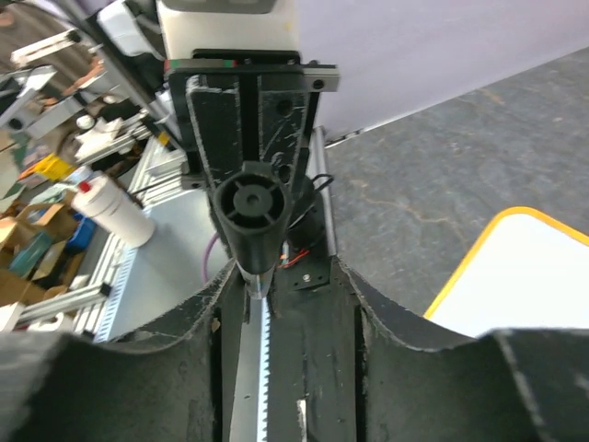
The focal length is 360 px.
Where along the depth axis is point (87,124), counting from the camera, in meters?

1.320 m

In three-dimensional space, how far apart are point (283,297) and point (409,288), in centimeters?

19.0 cm

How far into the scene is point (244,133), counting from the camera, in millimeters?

170 mm

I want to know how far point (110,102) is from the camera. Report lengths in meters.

1.296 m

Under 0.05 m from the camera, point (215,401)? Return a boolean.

False

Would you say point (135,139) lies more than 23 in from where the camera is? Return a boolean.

True

